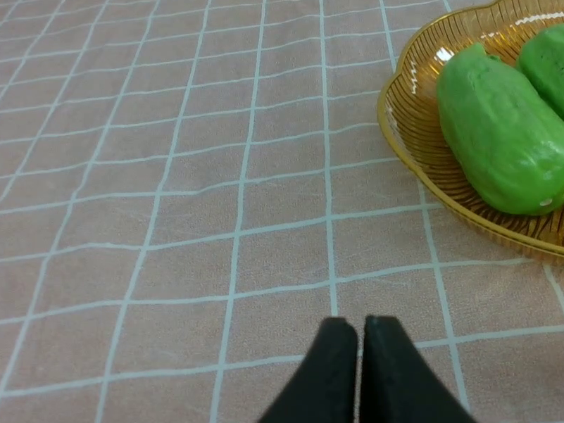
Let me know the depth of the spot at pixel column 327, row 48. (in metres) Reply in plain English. The spot at pixel column 327, row 48 is at a depth of 0.456 metres.
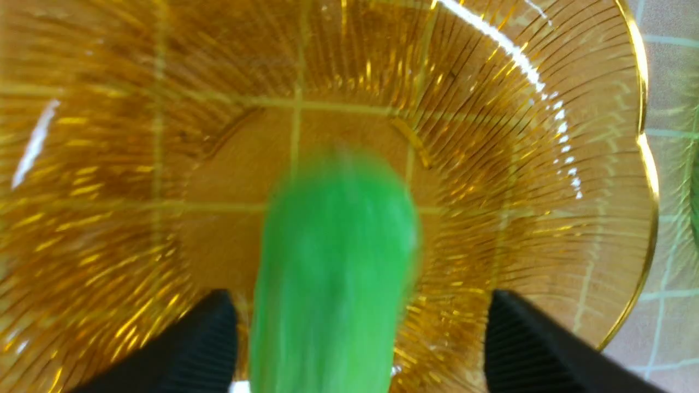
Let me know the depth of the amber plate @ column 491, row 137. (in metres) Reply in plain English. The amber plate @ column 491, row 137 is at a depth of 0.213 metres.
